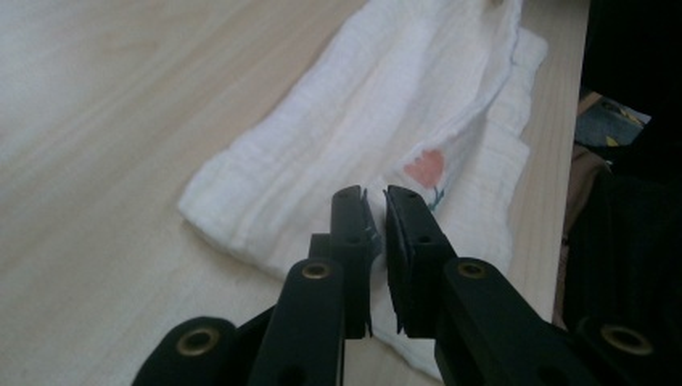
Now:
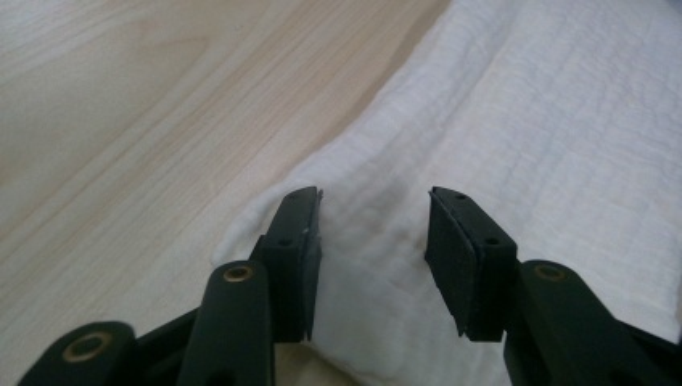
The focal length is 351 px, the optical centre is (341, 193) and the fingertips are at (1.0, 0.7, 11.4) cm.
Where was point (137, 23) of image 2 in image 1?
[104, 34]
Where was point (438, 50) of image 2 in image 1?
[335, 54]
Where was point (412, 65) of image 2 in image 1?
[318, 66]
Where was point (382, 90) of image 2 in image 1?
[296, 86]
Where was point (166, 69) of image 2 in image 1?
[125, 64]
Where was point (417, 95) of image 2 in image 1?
[321, 85]
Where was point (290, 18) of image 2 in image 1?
[221, 28]
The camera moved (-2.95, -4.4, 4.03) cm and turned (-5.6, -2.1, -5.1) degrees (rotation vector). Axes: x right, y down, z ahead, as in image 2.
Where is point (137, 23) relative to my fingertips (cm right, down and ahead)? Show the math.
Same point in image 1: (104, 34)
Lens distortion: small
Without the rotation = (104, 34) rotated by (5.6, 2.1, 5.1) degrees = (127, -26)
Disparity in y = -26 − 23 = -49 px
Pixels from centre = -26 − 193 = -219 px
Depth = (focal length × move down − pixels from centre × move ahead) ÷ disparity = (351 × (-4.4) − (-219) × 4.03) ÷ (-49) = (-1544.4 − (-882.57)) ÷ (-49) = -661.83 ÷ (-49) = 13.5 cm
Right of the camera ≈ -8.0 cm
Down from the camera ≈ -6.6 cm
From the fingertips = (right, down, depth) − fingertips = (-8.0, -6.6, 13.5) − (1.0, 0.7, 11.4) = (-9.0, -7.3, 2.1) cm
Is that point where the fingertips would close? no
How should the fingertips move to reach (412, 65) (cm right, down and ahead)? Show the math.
Same point in image 1: (318, 66)
Lens distortion: small
Without the rotation = (318, 66) rotated by (5.6, 2.1, 5.1) degrees = (344, 25)
Disparity in x = 344 − 412 = -68 px
Pixels from centre = 344 − 341 = 3 px
Depth = (focal length × move right − pixels from centre × move ahead) ÷ disparity = (351 × (-2.95) − 3 × 4.03) ÷ (-68) = (-1035.45 − 12.09) ÷ (-68) = -1047.54 ÷ (-68) = 15.4 cm
Right of the camera = (x − centre x) × depth ÷ focal length = (412 − 341) × 15.4 ÷ 351 = 3.1 cm
Down from the camera = (y − centre y) × depth ÷ focal length = (65 − 193) × 15.4 ÷ 351 = -5.6 cm
From the fingertips = (right, down, depth) − fingertips = (3.1, -5.6, 15.4) − (1.0, 0.7, 11.4) = (2.1, -6.3, 4.0) cm
Is that point where the fingertips would close? no
